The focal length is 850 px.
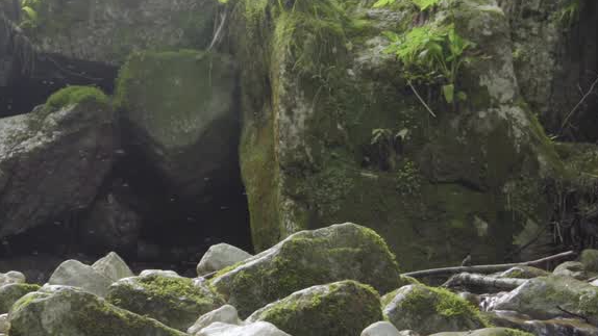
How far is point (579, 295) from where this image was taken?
553cm

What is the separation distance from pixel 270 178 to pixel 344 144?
869mm

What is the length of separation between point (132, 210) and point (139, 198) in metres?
0.17

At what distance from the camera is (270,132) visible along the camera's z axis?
9162 millimetres

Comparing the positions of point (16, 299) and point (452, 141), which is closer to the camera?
point (16, 299)

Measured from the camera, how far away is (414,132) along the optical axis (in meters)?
8.78

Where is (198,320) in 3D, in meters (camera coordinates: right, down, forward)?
(-0.51, 0.77, 4.25)

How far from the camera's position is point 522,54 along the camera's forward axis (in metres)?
10.8

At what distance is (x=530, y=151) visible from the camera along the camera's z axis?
8791 millimetres

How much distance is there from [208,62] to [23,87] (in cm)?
239

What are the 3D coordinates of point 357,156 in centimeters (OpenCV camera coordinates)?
(58, -12, 867)

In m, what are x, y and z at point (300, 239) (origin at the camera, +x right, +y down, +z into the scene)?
(0.00, 0.45, 5.31)

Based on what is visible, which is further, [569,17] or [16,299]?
[569,17]

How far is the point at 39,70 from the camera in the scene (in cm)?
1029

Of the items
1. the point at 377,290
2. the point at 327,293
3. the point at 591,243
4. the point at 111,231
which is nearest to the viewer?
the point at 327,293

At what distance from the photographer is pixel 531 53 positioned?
35.4 ft

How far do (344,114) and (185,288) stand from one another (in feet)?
14.8

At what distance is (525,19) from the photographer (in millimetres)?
10905

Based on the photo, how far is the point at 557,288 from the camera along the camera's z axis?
5.63 meters

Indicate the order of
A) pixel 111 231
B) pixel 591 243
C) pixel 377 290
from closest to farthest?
pixel 377 290 → pixel 591 243 → pixel 111 231

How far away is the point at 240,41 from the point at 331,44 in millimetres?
1505

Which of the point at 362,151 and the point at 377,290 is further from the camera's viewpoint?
the point at 362,151

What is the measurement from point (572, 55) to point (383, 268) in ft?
20.7
